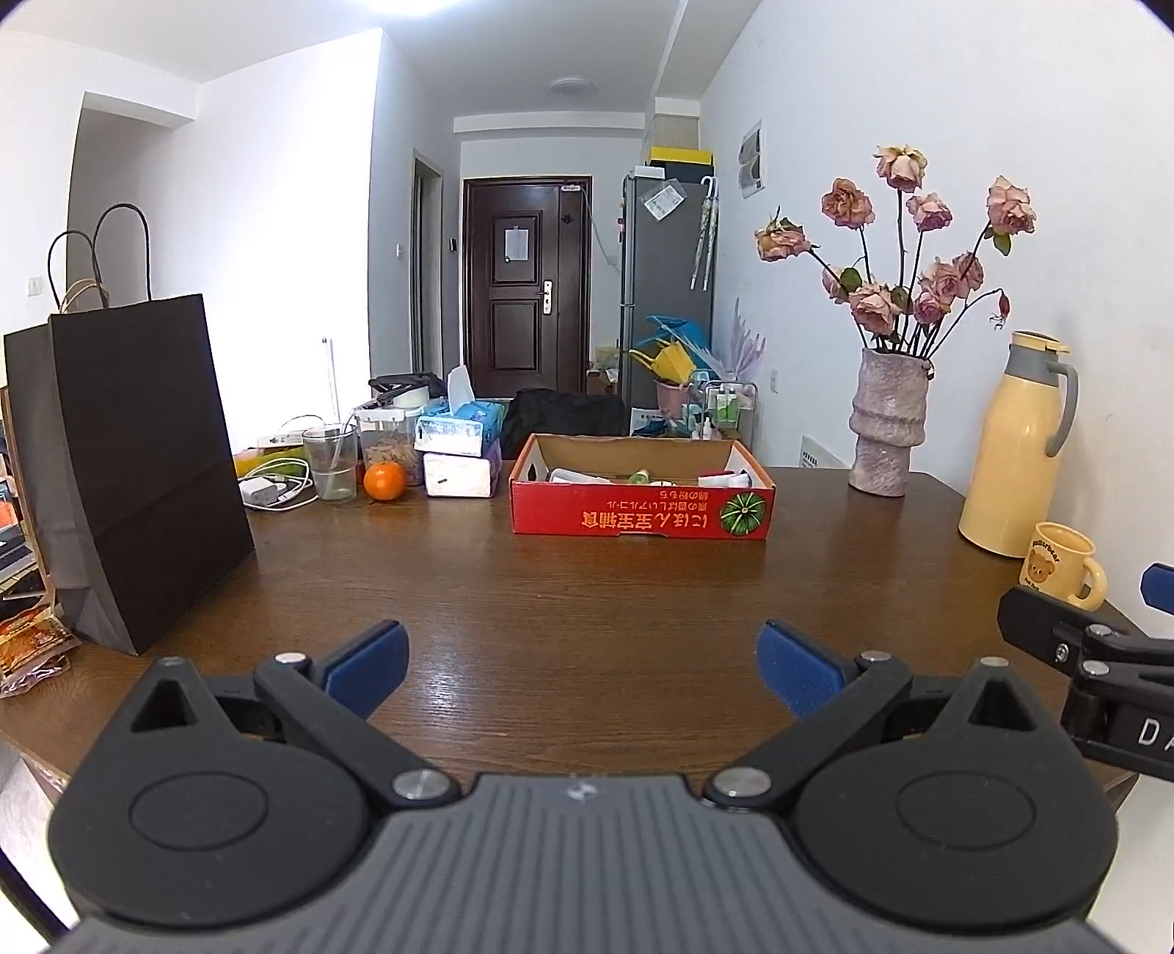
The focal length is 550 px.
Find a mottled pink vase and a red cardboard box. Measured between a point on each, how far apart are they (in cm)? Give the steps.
Mottled pink vase: pixel (886, 419), depth ≈ 78.4 cm
Red cardboard box: pixel (690, 511), depth ≈ 66.3 cm
Gap in the image plane ≈ 38.3 cm
Depth gap = 78.4 - 66.3 = 12.1 cm
Total distance = √(gap in the image plane² + depth gap²) = √(38.3² + 12.1²) = 40.2 cm
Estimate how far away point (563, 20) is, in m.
2.30
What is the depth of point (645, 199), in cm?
296.9
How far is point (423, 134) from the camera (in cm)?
328.8
